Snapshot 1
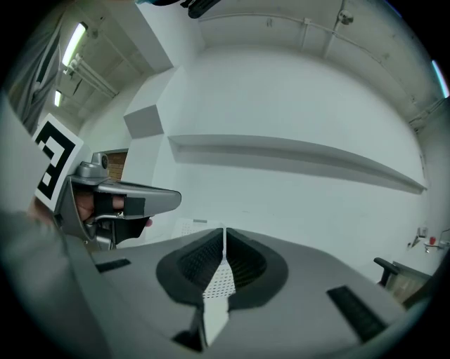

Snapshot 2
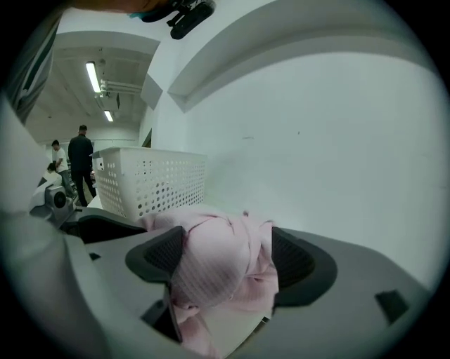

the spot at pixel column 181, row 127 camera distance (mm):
736
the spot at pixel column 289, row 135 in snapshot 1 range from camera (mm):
521
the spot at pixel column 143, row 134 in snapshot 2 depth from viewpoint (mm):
2110
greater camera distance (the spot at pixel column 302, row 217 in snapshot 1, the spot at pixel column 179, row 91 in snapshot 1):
spot at pixel column 179, row 91 in snapshot 1
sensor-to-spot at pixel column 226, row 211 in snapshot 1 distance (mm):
673
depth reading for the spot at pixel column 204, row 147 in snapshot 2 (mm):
563
